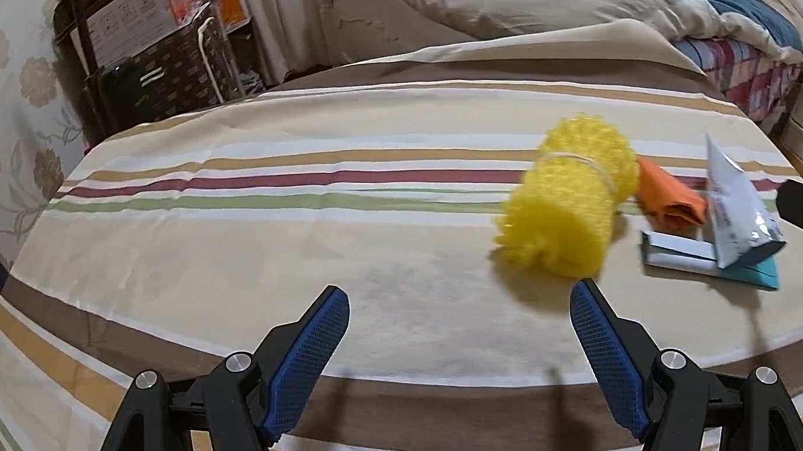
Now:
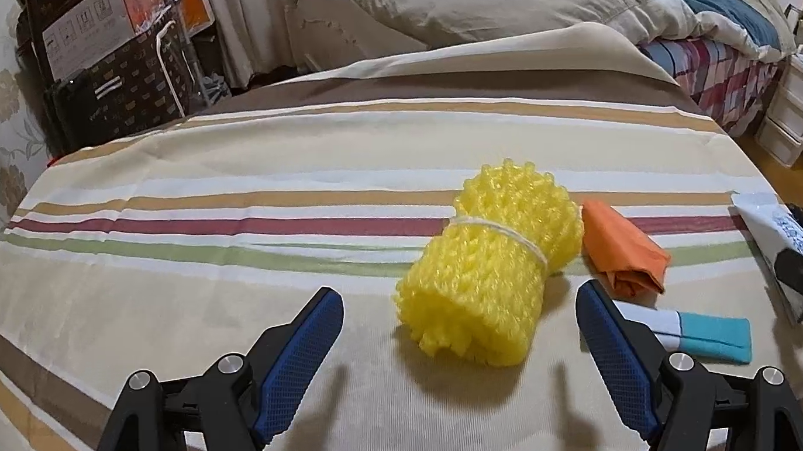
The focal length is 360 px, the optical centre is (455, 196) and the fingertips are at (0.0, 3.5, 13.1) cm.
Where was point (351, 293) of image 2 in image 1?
[448, 225]
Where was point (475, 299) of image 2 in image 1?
[573, 203]
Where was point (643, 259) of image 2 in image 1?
[685, 199]
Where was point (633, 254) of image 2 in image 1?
[677, 196]
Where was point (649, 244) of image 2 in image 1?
[689, 193]
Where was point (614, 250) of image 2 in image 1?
[662, 192]
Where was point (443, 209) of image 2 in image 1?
[519, 163]
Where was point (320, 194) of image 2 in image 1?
[408, 151]
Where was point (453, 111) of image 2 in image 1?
[516, 90]
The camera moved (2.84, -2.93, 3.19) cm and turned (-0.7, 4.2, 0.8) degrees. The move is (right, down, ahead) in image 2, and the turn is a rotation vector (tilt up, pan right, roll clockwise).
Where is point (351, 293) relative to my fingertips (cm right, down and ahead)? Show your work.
Same point in image 1: (448, 225)
Lens distortion: small
Corrected for the turn = (448, 225) rotated by (0.7, -4.2, -0.8) degrees = (422, 221)
Disparity in y = 221 − 293 = -72 px
Pixels from centre = 221 − 196 = 25 px
Depth = (focal length × move down − pixels from centre × move ahead) / disparity = (360 × (-2.93) − 25 × 3.19) / (-72) = (-1054.8 − 79.75) / (-72) = -1134.55 / (-72) = 15.8 cm
Right of the camera ≈ -4.8 cm
Down from the camera ≈ 4.5 cm
Offset = (right, down, depth) − fingertips = (-4.8, 4.5, 15.8) − (0.0, 3.5, 13.1) = (-4.8, 1.0, 2.7) cm
Is that point where the fingertips would close? no
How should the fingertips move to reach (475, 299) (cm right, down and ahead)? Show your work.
Same point in image 1: (573, 203)
Lens distortion: small
Corrected for the turn = (573, 203) rotated by (0.7, -4.2, -0.8) degrees = (544, 197)
Disparity in y = 197 − 299 = -102 px
Pixels from centre = 197 − 196 = 1 px
Depth = (focal length × move down − pixels from centre × move ahead) / disparity = (360 × (-2.93) − 1 × 3.19) / (-102) = (-1054.8 − 3.19) / (-102) = -1057.99 / (-102) = 10.4 cm
Right of the camera = (x − centre x) × depth / focal length = (475 − 455) × 10.4 / 360 = 0.6 cm
Down from the camera = (y − centre y) × depth / focal length = (299 − 196) × 10.4 / 360 = 3.0 cm
Offset = (right, down, depth) − fingertips = (0.6, 3.0, 10.4) − (0.0, 3.5, 13.1) = (0.6, -0.5, -2.7) cm
Is that point where the fingertips would close? maybe
